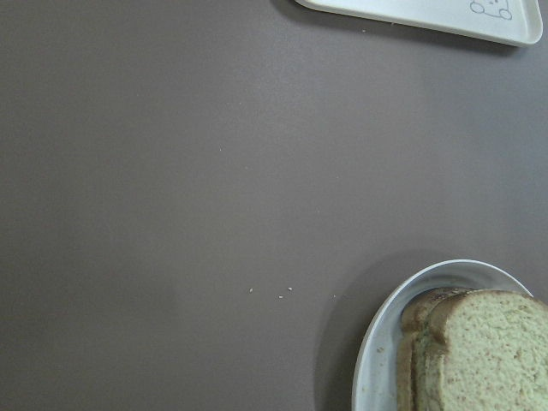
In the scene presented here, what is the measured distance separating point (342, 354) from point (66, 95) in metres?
0.25

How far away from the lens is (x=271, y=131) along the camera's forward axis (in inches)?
11.58

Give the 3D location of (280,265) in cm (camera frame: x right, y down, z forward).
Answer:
(0.4, 4.0, 27.8)

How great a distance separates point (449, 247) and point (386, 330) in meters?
0.10

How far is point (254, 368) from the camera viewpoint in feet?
0.84

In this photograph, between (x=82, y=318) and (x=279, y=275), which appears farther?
(x=279, y=275)

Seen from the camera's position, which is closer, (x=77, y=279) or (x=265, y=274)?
(x=77, y=279)

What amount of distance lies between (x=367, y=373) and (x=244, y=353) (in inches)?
3.53

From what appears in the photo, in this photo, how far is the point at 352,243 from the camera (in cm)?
30.2

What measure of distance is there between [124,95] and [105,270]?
0.11 m

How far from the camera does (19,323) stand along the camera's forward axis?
216mm

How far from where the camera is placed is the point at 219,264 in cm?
26.2

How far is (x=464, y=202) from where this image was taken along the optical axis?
351 millimetres

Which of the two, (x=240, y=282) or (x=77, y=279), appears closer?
(x=77, y=279)

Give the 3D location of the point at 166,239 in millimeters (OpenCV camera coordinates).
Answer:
(-68, 20, 253)

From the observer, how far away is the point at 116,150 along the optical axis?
25.2 cm

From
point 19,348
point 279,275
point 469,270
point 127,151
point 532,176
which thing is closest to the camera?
point 19,348

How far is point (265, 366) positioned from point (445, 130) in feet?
0.84

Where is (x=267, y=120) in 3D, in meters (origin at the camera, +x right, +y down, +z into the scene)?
(-0.005, -0.065, 0.295)

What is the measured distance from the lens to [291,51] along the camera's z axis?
1.030ft

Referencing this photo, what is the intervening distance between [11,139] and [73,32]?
0.08 m

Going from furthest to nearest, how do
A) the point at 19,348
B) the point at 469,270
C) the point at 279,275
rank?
1. the point at 469,270
2. the point at 279,275
3. the point at 19,348

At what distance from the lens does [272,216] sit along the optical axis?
282mm
